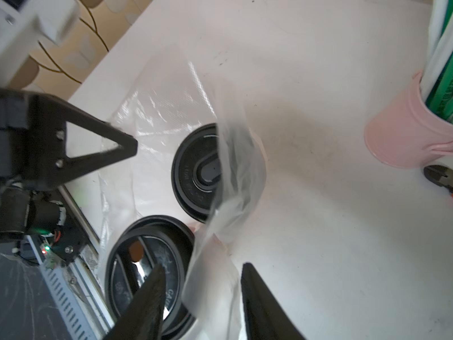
Q: Compute the distance from the fingertips to the pink cup. A rough figure will do. Write numbers in words.
A: Twenty-nine centimetres.
